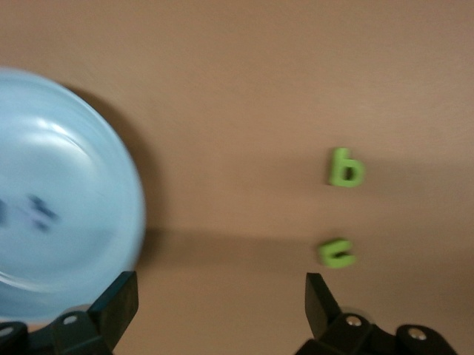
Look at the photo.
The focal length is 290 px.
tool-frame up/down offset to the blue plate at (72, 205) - 1.4 inches up.
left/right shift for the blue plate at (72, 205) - 5.1 inches left.
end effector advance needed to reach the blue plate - 3.1 inches.
